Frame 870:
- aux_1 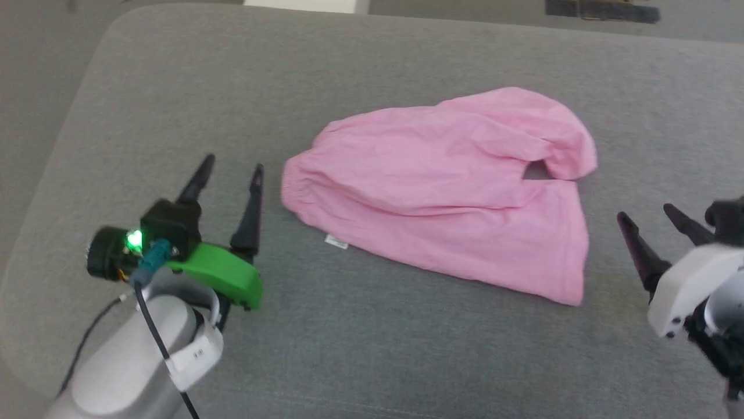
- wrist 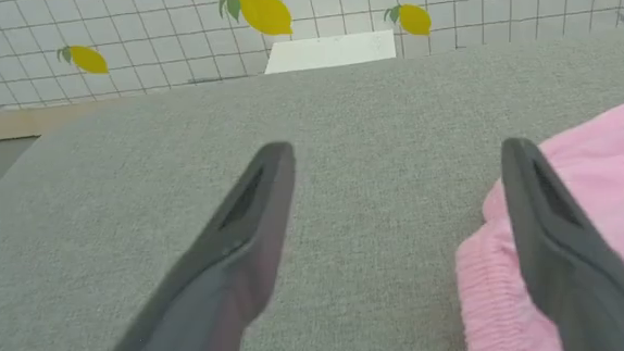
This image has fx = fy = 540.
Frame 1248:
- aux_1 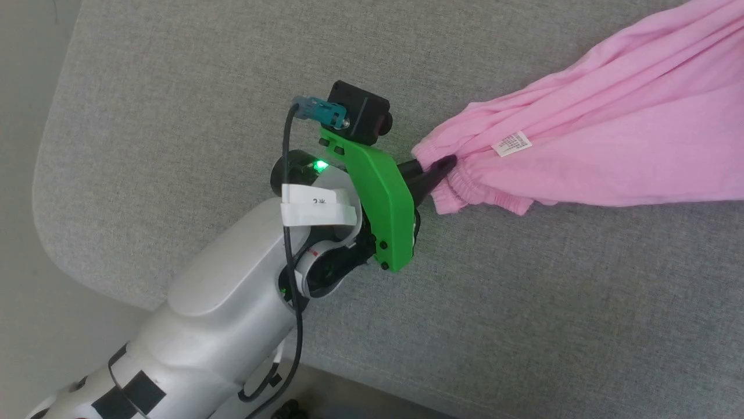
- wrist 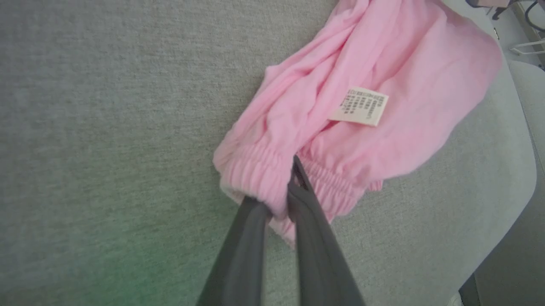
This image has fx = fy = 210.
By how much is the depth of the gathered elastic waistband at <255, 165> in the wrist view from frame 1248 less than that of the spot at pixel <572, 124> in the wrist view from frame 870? 9.0in
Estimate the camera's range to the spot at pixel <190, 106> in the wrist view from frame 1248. 4.1in
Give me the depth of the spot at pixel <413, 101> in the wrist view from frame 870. 14.4in
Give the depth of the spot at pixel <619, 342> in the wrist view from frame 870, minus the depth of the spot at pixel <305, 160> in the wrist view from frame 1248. -1.6in
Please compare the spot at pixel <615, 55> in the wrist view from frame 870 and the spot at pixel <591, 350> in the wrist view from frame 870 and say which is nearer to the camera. The spot at pixel <591, 350> in the wrist view from frame 870
